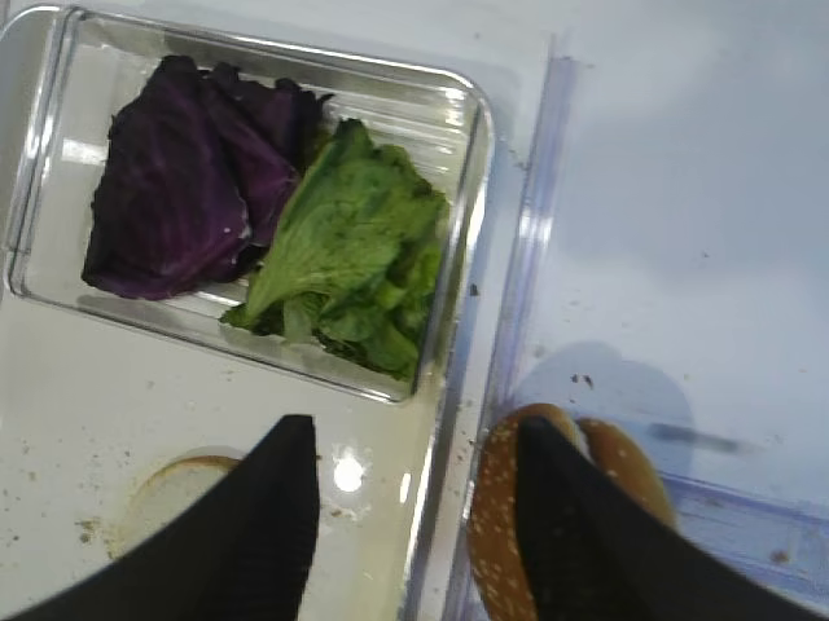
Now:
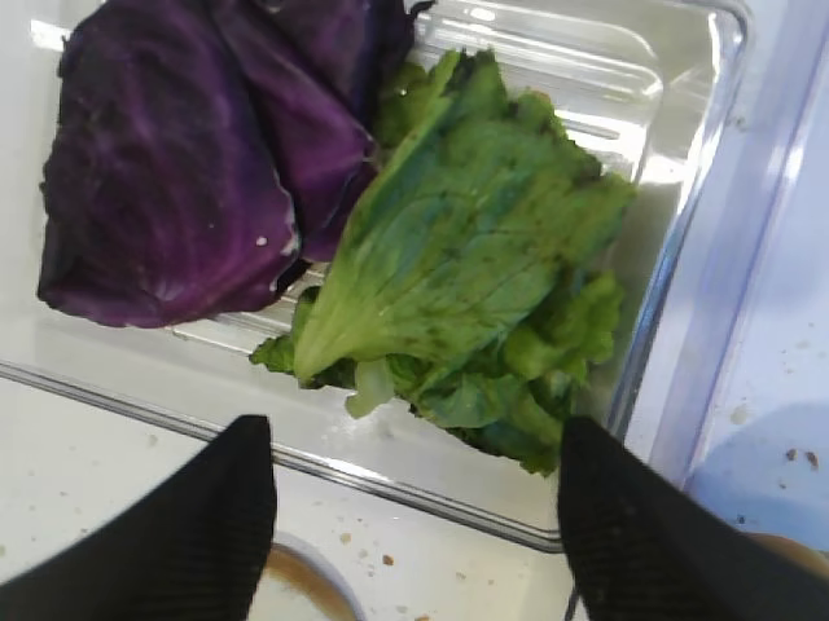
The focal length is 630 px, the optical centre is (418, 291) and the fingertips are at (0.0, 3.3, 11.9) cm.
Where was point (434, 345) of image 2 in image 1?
[329, 286]
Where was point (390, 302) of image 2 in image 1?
[304, 264]
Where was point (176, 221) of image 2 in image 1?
[177, 219]
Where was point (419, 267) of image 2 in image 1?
[321, 243]
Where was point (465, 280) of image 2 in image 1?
[348, 250]
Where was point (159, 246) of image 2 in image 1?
[165, 237]
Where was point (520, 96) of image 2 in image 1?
[382, 146]
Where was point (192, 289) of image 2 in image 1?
[183, 263]
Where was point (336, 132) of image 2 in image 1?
[272, 165]
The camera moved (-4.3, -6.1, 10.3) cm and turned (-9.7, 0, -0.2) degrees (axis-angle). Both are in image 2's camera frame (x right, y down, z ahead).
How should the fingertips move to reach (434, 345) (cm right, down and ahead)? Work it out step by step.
Match in image 1: (329, 286)
Lens distortion: small
With the camera's turn undone = (329, 286) rotated by (9.7, 0, 0.2) degrees = (328, 178)
Shift in y = 178 - 345 = -167 px
Pixels from centre = 178 - 291 = -113 px
Depth = (focal length · move down - pixels from centre · move ahead) / shift = (630 · (-6.1) - (-113) · 10.3) / (-167) = (-3843 - (-1163.9)) / (-167) = -2679.1 / (-167) = 16.0 cm
Right of the camera = (x - centre x) · depth / focal length = (434 - 418) · 16.0 / 630 = 0.4 cm
Down from the camera = (y - centre y) · depth / focal length = (345 - 291) · 16.0 / 630 = 1.4 cm
From the fingertips = (right, down, depth) - fingertips = (0.4, 1.4, 16.0) - (0.0, 3.3, 11.9) = (0.4, -1.9, 4.1) cm
Between the fingers? no
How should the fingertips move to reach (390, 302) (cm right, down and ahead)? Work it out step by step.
Match in image 1: (304, 264)
Lens distortion: small
With the camera's turn undone = (304, 264) rotated by (9.7, 0, 0.2) degrees = (302, 155)
Shift in y = 155 - 302 = -147 px
Pixels from centre = 155 - 291 = -136 px
Depth = (focal length · move down - pixels from centre · move ahead) / shift = (630 · (-6.1) - (-136) · 10.3) / (-147) = (-3843 - (-1400.8)) / (-147) = -2442.2 / (-147) = 16.6 cm
Right of the camera = (x - centre x) · depth / focal length = (390 - 418) · 16.6 / 630 = -0.7 cm
Down from the camera = (y - centre y) · depth / focal length = (302 - 291) · 16.6 / 630 = 0.3 cm
From the fingertips = (right, down, depth) - fingertips = (-0.7, 0.3, 16.6) - (0.0, 3.3, 11.9) = (-0.7, -3.0, 4.7) cm
Between the fingers? no
